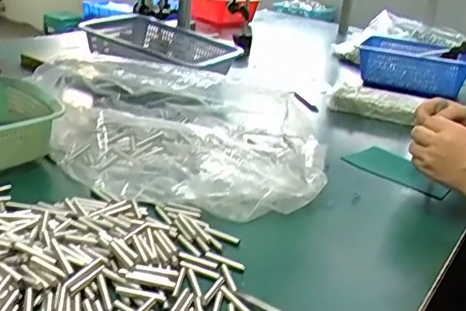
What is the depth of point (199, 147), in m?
0.756
